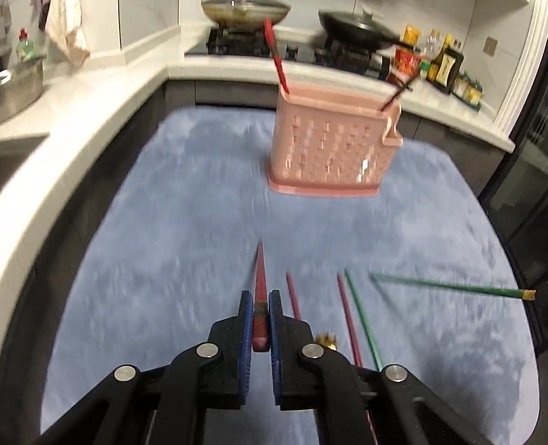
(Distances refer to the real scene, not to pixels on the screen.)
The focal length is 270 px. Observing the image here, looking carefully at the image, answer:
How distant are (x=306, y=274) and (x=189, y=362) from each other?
0.250 metres

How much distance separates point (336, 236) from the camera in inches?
14.02

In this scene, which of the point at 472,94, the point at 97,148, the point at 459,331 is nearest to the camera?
the point at 459,331

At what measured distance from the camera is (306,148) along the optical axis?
344mm

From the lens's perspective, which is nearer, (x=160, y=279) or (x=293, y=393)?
(x=293, y=393)

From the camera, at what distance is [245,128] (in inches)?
19.94

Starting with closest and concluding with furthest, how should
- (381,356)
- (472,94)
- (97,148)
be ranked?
(381,356) → (97,148) → (472,94)

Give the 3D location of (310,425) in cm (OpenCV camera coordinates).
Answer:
(3.8, 19.1, 20.0)

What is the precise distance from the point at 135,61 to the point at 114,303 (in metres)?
0.730

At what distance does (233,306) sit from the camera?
273 millimetres

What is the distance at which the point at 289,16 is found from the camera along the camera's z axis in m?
0.962

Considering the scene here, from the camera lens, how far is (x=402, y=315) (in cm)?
28.9

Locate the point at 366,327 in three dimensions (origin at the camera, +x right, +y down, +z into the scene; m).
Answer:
(0.105, 0.117, 0.274)

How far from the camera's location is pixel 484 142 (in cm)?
78.4

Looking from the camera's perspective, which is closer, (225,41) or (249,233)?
(249,233)

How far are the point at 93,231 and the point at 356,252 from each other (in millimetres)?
435

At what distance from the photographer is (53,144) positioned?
322 millimetres

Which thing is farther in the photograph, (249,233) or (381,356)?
(249,233)

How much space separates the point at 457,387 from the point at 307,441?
0.646 ft

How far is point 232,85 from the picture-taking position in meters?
0.683

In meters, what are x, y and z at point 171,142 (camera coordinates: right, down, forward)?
(-0.181, -0.144, 0.443)

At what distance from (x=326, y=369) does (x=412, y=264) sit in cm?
32.7

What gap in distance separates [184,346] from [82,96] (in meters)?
0.587
